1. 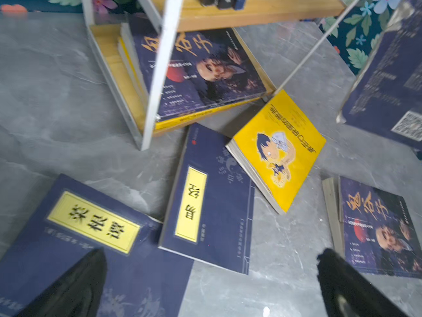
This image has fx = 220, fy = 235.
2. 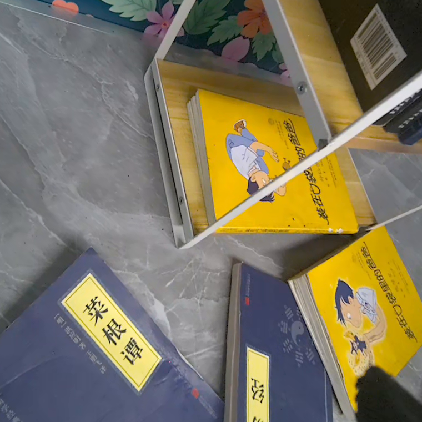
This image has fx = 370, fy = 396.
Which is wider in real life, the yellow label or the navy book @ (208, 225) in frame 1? the navy book
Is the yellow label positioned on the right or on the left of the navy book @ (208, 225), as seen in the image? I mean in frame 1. left
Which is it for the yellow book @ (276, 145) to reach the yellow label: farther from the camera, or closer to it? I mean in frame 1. closer
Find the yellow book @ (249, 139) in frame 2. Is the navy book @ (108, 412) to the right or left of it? left
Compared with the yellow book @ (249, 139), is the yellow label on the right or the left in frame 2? left
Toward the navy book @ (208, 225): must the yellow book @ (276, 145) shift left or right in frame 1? left
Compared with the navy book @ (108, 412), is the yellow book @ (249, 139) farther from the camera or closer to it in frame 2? farther
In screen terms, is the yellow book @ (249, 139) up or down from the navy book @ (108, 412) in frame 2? up
